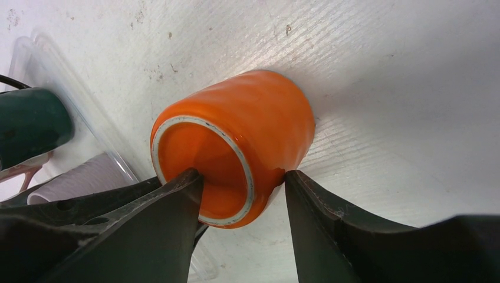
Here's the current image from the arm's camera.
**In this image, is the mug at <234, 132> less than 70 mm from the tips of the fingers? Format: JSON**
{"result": true}

